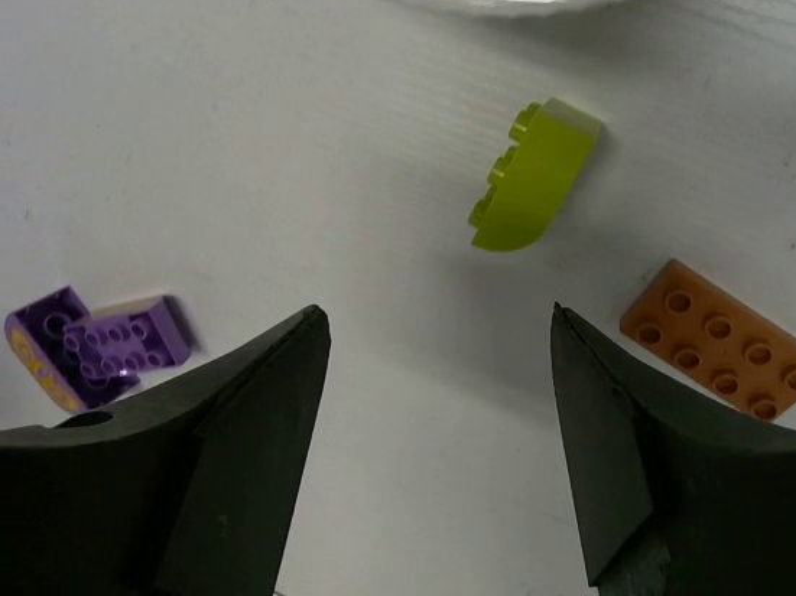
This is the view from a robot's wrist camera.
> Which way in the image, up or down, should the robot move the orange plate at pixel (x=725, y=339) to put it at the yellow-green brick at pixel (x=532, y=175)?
Up.
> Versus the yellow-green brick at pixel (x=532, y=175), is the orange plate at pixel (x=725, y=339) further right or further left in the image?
Right.
